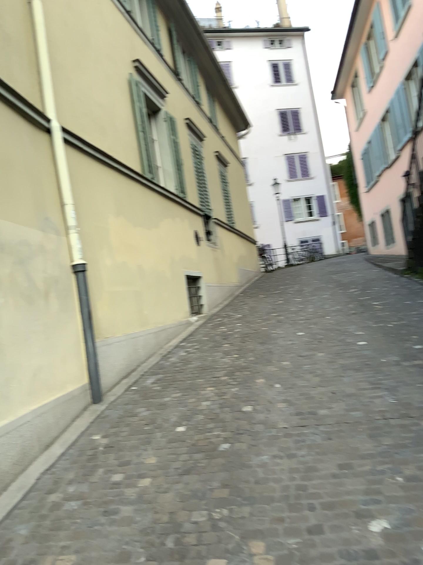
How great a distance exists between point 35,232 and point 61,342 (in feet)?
3.32

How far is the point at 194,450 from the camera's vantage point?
10.9 ft

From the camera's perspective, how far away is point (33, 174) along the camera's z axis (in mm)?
4246

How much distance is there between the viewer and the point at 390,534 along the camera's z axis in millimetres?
2184

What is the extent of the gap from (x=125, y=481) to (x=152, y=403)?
144 centimetres

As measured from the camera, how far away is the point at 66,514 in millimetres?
2715

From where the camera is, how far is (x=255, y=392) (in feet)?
14.3

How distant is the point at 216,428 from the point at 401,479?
1.45 meters

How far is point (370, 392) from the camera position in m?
3.98

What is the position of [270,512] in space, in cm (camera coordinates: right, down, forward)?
(31, 122, 247)

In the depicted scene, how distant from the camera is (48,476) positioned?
321 centimetres

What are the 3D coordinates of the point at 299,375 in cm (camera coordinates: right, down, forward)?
(87, 94, 470)

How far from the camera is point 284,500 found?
2.56m

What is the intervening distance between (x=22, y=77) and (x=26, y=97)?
0.62 feet

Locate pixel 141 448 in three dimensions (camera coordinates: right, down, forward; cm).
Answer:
(-53, 123, 347)

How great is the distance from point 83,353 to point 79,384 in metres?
0.36

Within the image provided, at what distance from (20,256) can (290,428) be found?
250cm

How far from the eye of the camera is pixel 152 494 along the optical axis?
279cm
